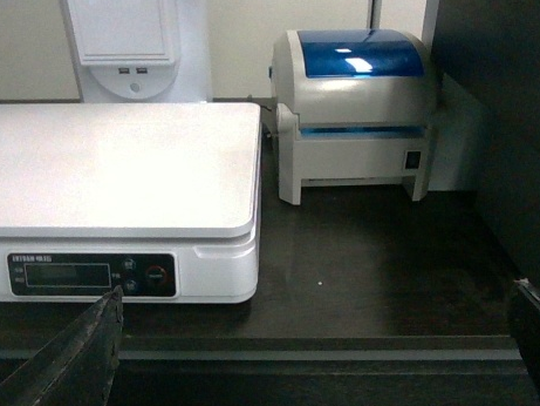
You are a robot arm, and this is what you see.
**Tell me the distance between the camera and the spot at pixel <319, 65>. (Unit: mm)**
494 millimetres

**Distance from the spot at pixel <401, 352> to the printer located at <354, 112> in mm?**
242 millimetres

**What's the z-distance of the spot at pixel <302, 325> from the camera in mm?**
397 millimetres

